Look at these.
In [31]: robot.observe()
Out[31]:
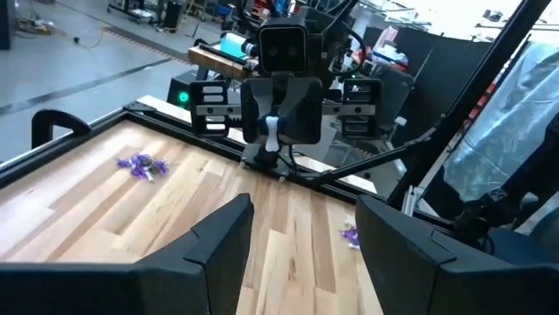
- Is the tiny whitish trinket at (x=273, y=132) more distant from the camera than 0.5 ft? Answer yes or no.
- yes
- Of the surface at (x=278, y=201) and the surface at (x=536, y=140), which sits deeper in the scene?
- the surface at (x=536, y=140)
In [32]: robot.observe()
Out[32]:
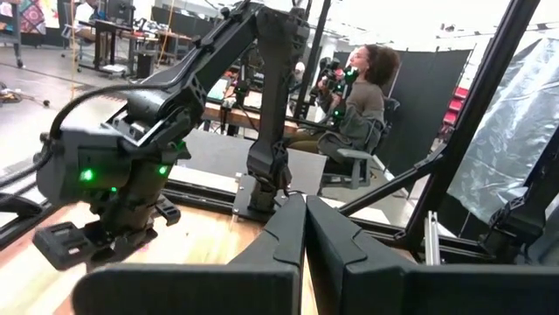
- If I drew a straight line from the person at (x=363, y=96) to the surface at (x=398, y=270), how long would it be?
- 6.4 ft
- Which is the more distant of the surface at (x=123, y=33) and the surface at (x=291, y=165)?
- the surface at (x=123, y=33)
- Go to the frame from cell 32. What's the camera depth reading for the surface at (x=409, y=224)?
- 2.1 ft
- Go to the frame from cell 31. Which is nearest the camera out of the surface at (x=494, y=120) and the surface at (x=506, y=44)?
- the surface at (x=506, y=44)
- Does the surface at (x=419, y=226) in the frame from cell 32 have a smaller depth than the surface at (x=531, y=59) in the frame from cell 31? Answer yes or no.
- yes
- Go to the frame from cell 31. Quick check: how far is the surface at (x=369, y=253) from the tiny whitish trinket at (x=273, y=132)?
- 0.5 ft
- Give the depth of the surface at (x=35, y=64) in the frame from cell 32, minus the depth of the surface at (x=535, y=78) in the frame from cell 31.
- 7.7 ft
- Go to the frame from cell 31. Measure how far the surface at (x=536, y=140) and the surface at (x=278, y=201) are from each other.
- 7.3 ft
